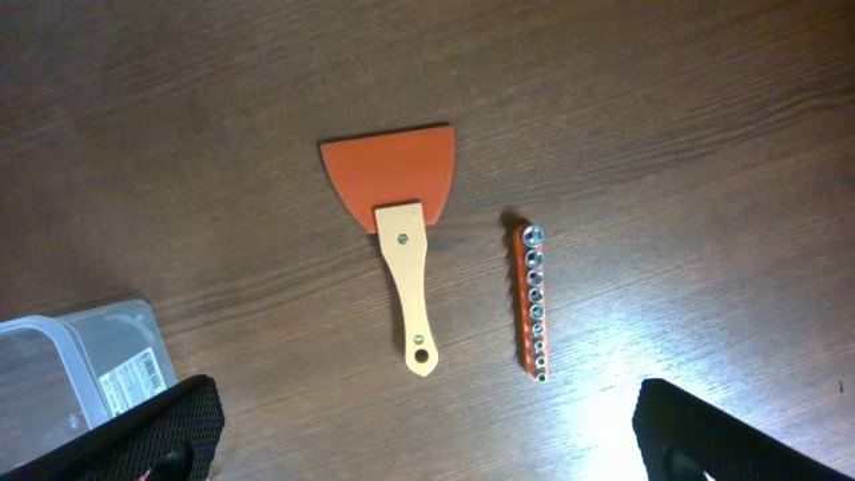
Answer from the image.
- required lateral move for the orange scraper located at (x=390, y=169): left
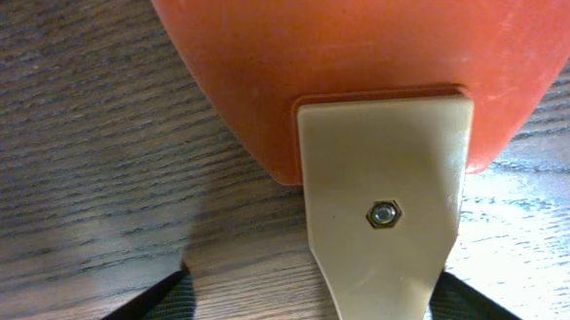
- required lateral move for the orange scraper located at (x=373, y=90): right
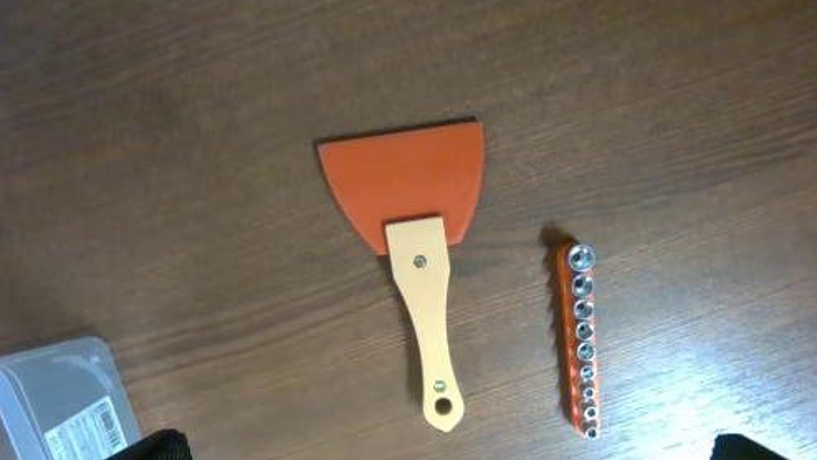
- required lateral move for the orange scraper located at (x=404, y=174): left
